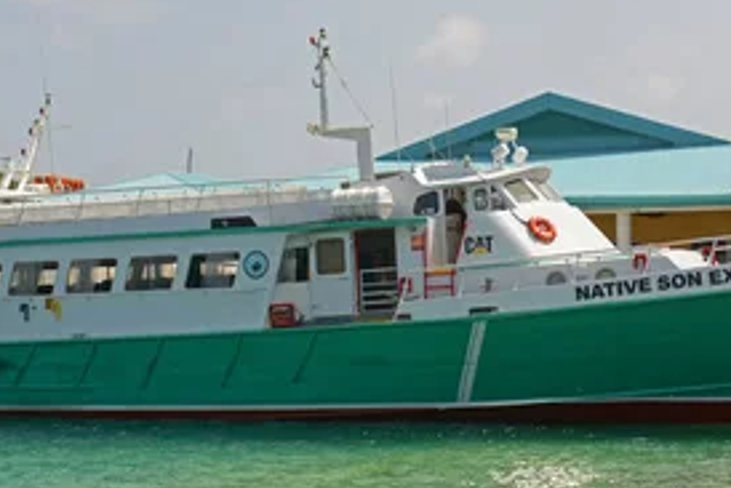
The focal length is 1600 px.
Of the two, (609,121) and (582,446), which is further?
(609,121)

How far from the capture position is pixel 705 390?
20945 mm

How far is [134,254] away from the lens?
77.9 ft

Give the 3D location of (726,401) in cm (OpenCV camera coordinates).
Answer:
(469, 204, 2091)

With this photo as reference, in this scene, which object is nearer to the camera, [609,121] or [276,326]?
[276,326]

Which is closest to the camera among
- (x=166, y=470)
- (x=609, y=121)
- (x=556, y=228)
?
(x=166, y=470)

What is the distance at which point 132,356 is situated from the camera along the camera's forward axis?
77.4 ft

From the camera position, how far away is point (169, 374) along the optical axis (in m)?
23.4

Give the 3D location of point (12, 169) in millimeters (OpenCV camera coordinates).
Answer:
(-6180, -1304, 27714)

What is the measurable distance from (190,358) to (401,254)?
348 centimetres

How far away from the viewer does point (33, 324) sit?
964 inches

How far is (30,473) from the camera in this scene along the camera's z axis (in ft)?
60.8

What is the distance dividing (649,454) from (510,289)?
11.7 ft

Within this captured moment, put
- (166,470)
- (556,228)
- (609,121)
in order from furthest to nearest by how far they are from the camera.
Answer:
1. (609,121)
2. (556,228)
3. (166,470)

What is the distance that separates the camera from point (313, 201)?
22902 millimetres

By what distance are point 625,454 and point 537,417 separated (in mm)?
2825

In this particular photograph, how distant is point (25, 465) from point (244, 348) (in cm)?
440

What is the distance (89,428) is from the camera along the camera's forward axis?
2344cm

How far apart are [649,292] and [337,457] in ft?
15.0

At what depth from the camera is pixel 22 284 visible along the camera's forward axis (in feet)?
80.8

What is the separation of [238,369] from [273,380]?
0.56 m

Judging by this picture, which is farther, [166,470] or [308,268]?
[308,268]

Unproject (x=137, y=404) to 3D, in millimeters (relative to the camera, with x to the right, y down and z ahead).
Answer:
(-3391, 2380, 23673)
